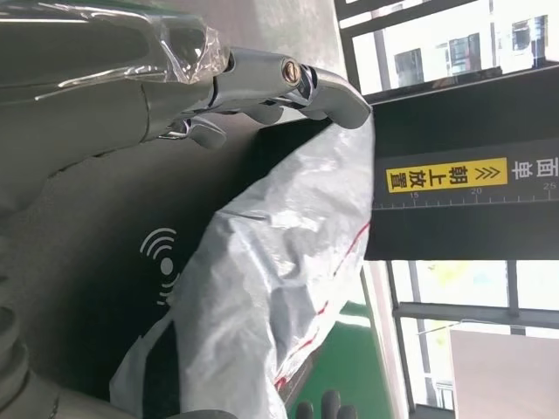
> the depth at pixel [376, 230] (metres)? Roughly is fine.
~0.34 metres
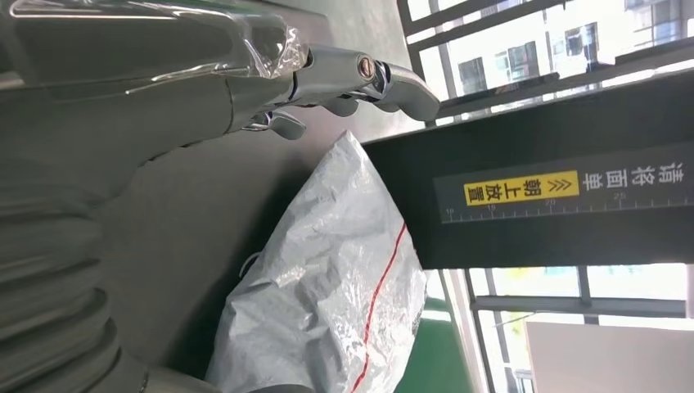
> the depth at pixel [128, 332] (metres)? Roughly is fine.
~0.16 metres
